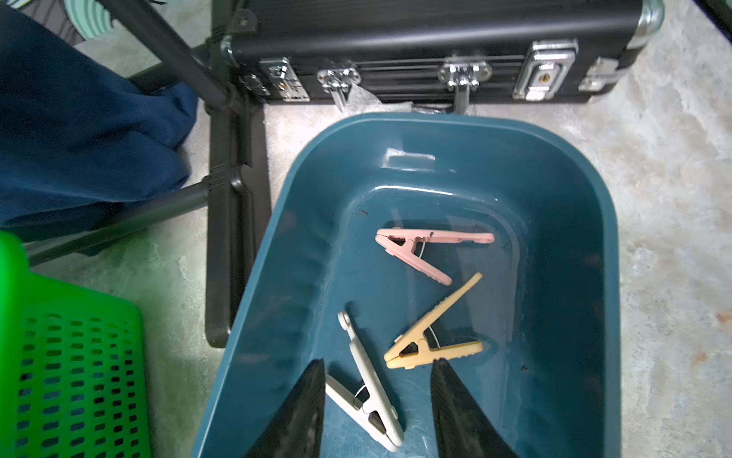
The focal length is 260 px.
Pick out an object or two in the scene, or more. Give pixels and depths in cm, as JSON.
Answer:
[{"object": "yellow clothespin", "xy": [418, 331], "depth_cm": 16.5}, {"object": "grey clothespin", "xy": [368, 384], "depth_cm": 16.0}, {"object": "teal bin", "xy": [574, 198], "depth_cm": 13.3}, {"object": "pink clothespin", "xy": [448, 237], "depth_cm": 17.9}]

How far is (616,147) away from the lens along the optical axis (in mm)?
184

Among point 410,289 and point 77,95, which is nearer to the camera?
point 410,289

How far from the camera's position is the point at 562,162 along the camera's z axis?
5.20 inches

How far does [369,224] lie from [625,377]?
0.577ft

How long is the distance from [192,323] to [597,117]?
350 mm

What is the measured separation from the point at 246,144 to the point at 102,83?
14.3cm

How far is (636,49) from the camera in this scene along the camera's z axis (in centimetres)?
15.5

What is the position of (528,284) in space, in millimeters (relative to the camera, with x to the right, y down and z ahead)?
(100, 35, 165)

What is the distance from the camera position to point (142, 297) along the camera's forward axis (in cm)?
22.6

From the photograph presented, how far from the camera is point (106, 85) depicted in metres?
0.233

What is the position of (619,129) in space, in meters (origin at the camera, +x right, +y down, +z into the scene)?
(0.180, -0.066, 0.187)

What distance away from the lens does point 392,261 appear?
0.190 m

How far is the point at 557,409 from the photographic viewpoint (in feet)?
0.407

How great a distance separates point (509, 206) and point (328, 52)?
17.3 centimetres

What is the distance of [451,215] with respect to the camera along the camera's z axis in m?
0.192

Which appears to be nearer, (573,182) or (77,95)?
(573,182)

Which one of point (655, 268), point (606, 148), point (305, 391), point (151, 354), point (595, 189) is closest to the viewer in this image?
point (305, 391)
